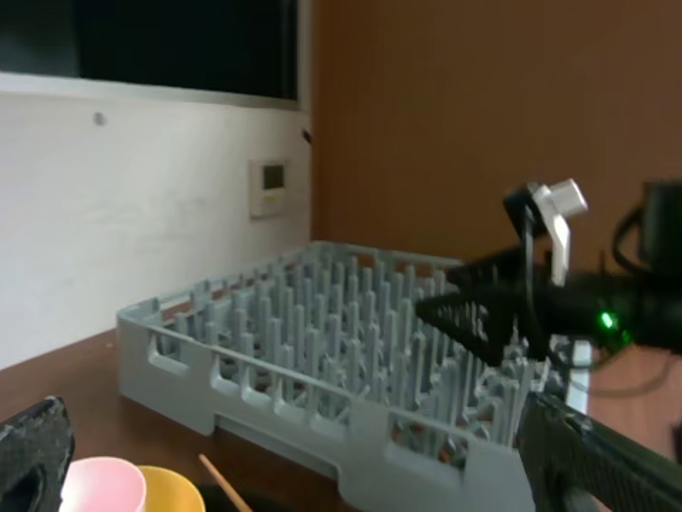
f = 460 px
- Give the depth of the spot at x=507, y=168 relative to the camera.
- 0.928m.
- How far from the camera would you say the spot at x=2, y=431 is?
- 0.071m.
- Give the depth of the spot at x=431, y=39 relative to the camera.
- 0.960m.
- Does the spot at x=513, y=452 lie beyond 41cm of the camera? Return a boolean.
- False
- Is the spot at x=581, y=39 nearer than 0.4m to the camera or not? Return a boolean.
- False
